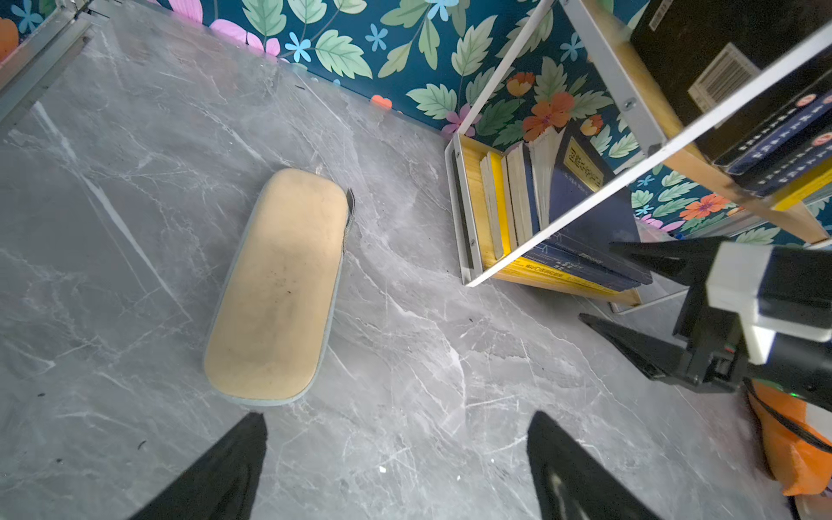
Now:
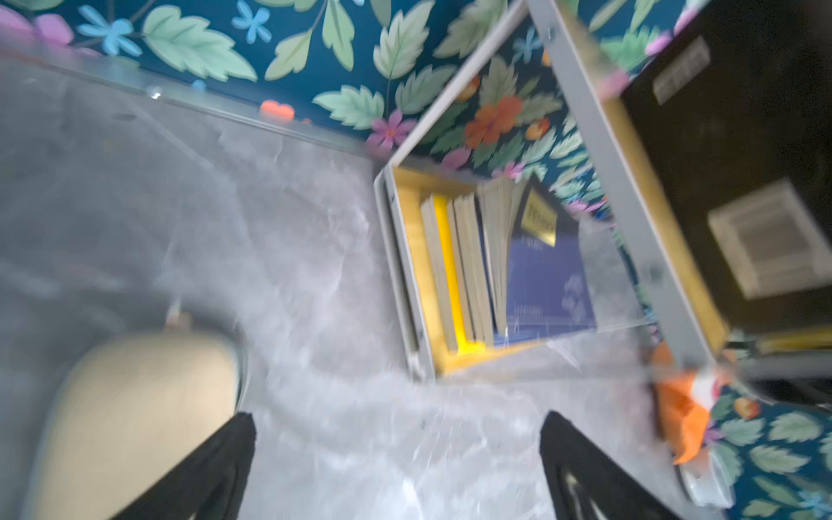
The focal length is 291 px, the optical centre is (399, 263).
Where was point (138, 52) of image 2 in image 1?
[309, 60]
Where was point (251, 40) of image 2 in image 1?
[374, 49]
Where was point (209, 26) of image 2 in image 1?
[351, 41]
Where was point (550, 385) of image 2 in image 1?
[604, 349]
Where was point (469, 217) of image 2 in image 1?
[518, 159]
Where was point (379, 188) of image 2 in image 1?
[448, 153]
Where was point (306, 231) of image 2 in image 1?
[394, 168]
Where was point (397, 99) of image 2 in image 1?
[467, 93]
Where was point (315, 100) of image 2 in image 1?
[408, 94]
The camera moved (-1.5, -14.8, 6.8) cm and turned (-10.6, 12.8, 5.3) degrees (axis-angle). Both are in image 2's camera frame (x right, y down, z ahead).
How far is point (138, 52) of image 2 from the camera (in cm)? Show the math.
Same point in image 1: (309, 60)
Lens distortion: small, but non-square pixels can throw off triangulation
Estimated depth ≈ 23.4 cm
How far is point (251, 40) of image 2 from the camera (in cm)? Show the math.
Same point in image 1: (374, 49)
Lens distortion: small, but non-square pixels can throw off triangulation
Estimated depth ≈ 24.4 cm
